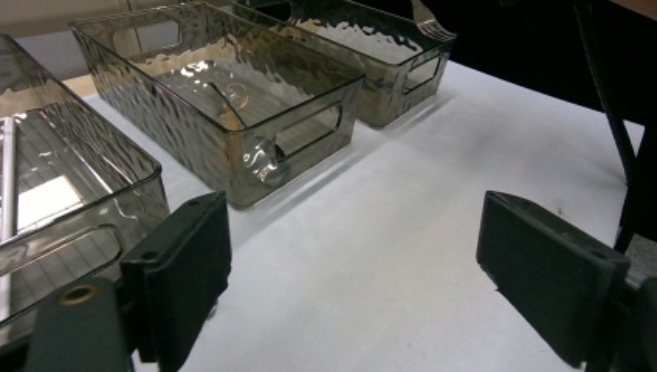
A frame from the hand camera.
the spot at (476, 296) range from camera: 23.5 cm
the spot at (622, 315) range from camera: 6.1 cm
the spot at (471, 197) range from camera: 31.3 cm
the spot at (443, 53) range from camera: 40.8 cm
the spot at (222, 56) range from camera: 44.3 cm
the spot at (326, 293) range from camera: 22.6 cm
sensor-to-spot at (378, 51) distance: 49.7 cm
